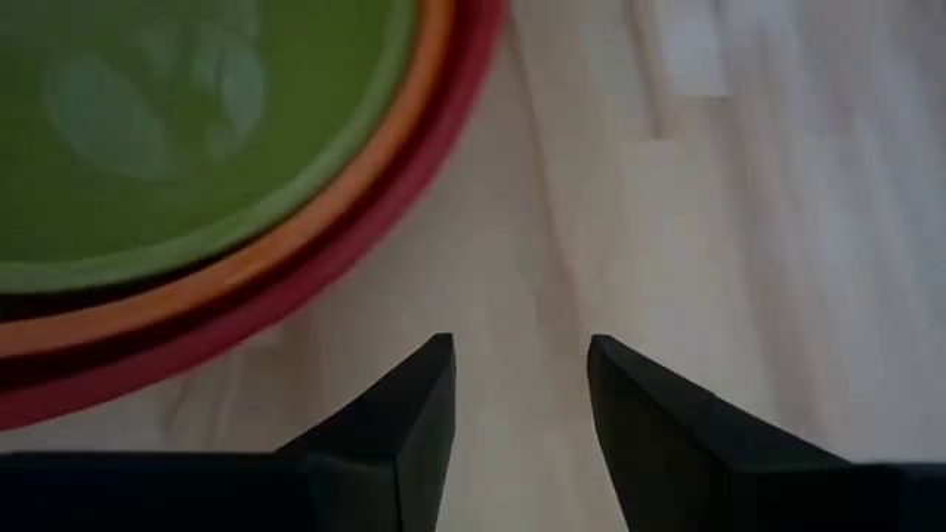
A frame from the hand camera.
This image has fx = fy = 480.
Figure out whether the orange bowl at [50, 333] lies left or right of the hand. In this image, the orange bowl at [50, 333] sits on the gripper's left.
